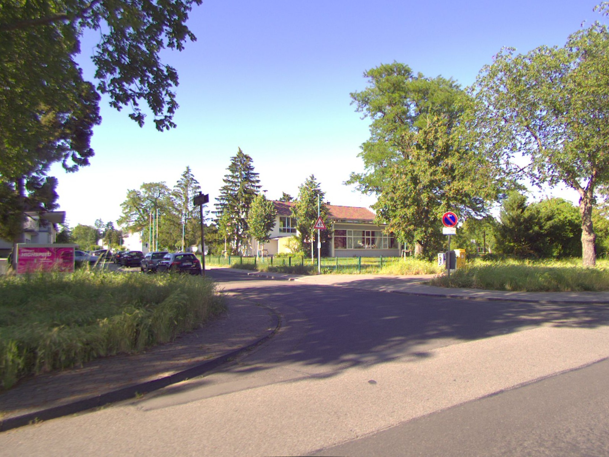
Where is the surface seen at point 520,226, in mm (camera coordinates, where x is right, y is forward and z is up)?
(18483, 31819, 204)

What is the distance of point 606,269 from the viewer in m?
13.2

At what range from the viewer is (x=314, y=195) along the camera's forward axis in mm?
30866

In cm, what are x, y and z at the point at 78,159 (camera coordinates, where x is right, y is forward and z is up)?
(-1144, 1909, 336)

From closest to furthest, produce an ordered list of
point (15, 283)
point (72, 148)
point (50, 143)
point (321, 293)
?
point (15, 283) < point (321, 293) < point (50, 143) < point (72, 148)

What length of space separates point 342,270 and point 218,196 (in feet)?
160

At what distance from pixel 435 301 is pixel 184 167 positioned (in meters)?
58.1

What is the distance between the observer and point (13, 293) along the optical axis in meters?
7.27

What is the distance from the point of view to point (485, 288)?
12.7 m

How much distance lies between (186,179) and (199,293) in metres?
57.1

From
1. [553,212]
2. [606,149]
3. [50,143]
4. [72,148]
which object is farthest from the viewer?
[553,212]

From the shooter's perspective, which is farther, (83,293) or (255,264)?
(255,264)

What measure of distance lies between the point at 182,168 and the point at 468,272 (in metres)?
55.8

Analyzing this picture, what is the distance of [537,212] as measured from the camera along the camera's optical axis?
1157 inches

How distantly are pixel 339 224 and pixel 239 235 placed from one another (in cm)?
2197

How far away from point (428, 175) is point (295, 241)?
3084 centimetres

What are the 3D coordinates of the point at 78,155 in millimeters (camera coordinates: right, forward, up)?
(-11621, 19437, 3620)

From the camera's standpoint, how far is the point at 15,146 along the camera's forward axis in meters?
9.47

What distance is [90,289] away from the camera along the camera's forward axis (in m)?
8.30

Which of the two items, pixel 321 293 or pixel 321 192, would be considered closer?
pixel 321 293

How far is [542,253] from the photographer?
2971 cm

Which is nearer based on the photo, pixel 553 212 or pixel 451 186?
pixel 451 186

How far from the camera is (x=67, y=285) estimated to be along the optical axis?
8130 mm
